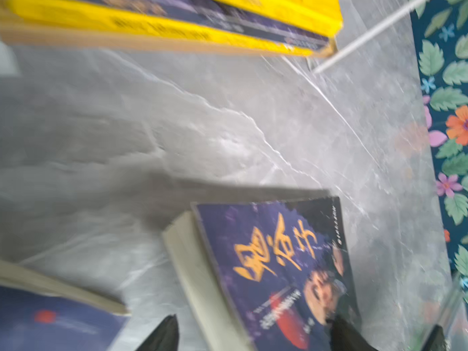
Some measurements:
(1) With the gripper held still, would the yellow book at (72, 13) need to move right to line up with it?
A: No B: Yes
Solution: B
(2) Moving the cover at (277, 249) horizontally to reach the yellow book at (72, 13): right or left?
A: right B: left
Solution: B
(3) Is the yellow book at (72, 13) closer to the camera or farther from it than the cover at (277, 249)?
A: farther B: closer
Solution: B
(4) Is the yellow book at (72, 13) down or up from the cover at (277, 249), going by the image?
A: up B: down
Solution: A
